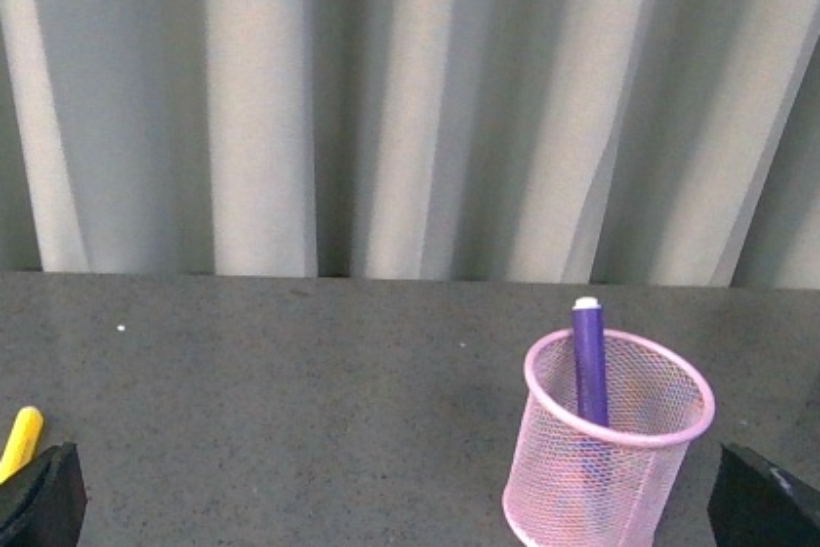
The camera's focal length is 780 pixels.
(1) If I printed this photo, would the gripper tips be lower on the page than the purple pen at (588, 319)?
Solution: Yes.
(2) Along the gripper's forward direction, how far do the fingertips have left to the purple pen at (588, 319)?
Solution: Around 266 millimeters to go.
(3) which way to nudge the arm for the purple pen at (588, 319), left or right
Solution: The answer is right.
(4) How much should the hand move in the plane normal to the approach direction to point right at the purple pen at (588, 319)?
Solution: It's 130 millimeters right and 133 millimeters down.
